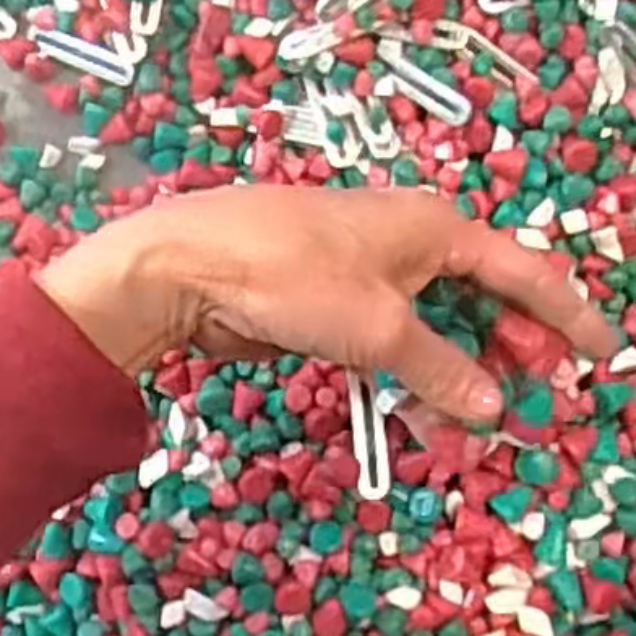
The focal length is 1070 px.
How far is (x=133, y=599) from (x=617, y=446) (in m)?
0.21

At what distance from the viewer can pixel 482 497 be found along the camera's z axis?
17.32 inches

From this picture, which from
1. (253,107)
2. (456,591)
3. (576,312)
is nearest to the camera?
(576,312)

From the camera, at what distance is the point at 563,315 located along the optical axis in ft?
1.14

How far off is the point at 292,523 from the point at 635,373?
0.517ft

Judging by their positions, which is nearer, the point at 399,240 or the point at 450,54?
the point at 399,240

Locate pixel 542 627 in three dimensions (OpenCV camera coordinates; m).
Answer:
(0.088, 0.121, 0.426)

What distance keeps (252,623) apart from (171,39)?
266 mm

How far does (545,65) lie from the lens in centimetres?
46.6

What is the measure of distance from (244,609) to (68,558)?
0.08 metres

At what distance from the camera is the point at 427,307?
363 millimetres

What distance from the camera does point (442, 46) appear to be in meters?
0.46

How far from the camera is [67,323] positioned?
11.31 inches

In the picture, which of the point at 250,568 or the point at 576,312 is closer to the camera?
the point at 576,312

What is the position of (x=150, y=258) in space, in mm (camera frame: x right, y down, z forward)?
(-46, -16, 291)

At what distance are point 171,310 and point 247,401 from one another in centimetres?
16.1

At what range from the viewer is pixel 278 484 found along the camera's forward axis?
446 mm

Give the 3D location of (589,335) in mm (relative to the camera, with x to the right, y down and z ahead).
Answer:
(88, 5, 350)

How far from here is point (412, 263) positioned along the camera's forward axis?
1.064 feet

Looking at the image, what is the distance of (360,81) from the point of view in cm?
46.9

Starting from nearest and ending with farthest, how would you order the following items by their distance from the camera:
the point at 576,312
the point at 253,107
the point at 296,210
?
the point at 296,210
the point at 576,312
the point at 253,107

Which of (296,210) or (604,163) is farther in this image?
(604,163)

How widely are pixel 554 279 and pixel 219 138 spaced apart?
21.4 cm
